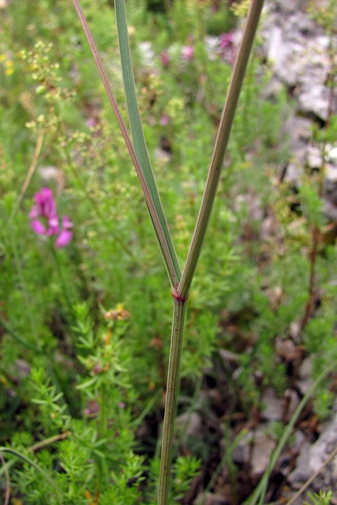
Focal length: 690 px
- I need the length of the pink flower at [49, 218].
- 0.028 metres
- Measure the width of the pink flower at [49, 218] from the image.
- 0.018 metres
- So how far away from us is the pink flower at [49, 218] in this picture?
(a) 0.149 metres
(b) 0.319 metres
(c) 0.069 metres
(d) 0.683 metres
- b
